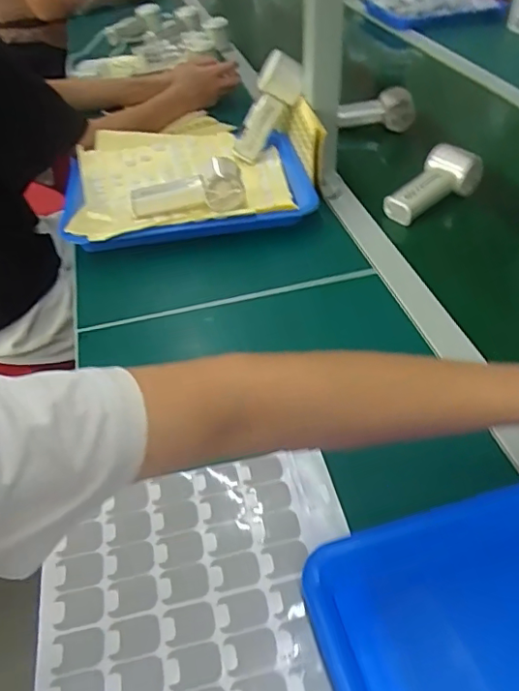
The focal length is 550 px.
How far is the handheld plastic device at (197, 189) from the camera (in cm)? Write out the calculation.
Edges: (130, 192), (243, 184)
Physical size: about 15.6 cm
Size in the image = sqrt((243 - 130)^2 + (192 - 184)^2) = 113 px
Distance from the camera = focal length * physical size / size in the image = 550 * 15.6 / 113 = 75.9 cm
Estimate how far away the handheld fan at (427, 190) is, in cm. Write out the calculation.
Edges: (471, 152), (401, 225)
Physical size: about 14.1 cm
Size in the image = sqrt((471 - 401)^2 + (225 - 152)^2) = 101 px
Distance from the camera = focal length * physical size / size in the image = 550 * 14.1 / 101 = 76.8 cm
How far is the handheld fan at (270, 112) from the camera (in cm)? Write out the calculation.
Edges: (288, 55), (250, 164)
Physical size: about 17.4 cm
Size in the image = sqrt((288 - 250)^2 + (164 - 55)^2) = 115 px
Distance from the camera = focal length * physical size / size in the image = 550 * 17.4 / 115 = 83.2 cm
